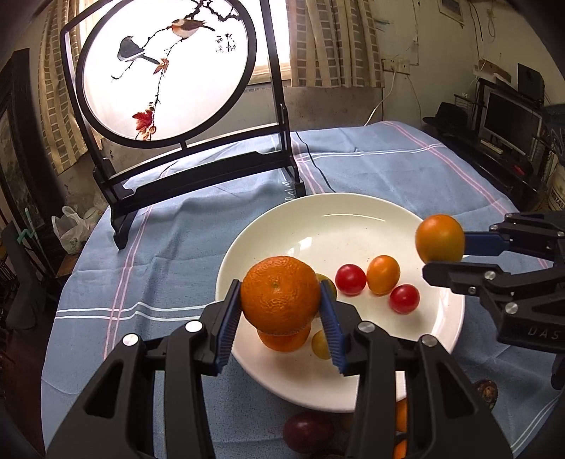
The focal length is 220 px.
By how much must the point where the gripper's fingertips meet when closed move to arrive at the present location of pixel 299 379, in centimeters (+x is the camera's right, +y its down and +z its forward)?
(1.7, 8.5, 1.6)

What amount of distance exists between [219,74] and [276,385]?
0.388 metres

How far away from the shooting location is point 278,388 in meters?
0.128

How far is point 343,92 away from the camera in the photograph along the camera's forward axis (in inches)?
34.89

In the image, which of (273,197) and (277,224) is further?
(273,197)

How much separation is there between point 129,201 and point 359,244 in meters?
0.408

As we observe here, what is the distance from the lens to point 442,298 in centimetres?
17.0

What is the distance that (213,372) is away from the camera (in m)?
0.065

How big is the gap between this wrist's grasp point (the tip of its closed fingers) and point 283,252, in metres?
0.130

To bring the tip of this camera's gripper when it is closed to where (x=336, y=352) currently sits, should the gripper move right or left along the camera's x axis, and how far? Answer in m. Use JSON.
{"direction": "right", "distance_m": 0.023}

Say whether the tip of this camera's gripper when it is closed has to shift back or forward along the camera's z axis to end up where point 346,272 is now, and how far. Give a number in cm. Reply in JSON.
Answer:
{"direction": "forward", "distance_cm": 6.8}

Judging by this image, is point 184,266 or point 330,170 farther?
point 330,170

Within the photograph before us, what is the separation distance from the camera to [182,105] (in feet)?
0.893

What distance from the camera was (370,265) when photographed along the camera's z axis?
0.201 meters

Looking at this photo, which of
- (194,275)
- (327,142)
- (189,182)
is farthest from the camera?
(327,142)

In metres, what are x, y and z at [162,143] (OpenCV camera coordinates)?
(-0.191, -0.146, 0.297)

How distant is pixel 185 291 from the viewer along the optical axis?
0.242 meters

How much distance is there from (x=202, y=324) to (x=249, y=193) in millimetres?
323

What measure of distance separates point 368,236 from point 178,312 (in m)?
0.250

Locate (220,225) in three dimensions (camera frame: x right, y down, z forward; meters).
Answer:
(-0.091, -0.011, 0.327)

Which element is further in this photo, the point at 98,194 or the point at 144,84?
the point at 98,194

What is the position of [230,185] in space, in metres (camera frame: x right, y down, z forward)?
(-0.095, -0.090, 0.408)

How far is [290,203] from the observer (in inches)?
11.18

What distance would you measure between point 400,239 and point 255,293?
216mm

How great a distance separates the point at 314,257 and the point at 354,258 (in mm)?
48

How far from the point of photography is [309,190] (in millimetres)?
361

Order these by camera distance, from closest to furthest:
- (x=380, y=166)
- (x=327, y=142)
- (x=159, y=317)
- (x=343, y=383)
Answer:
(x=343, y=383) → (x=159, y=317) → (x=380, y=166) → (x=327, y=142)
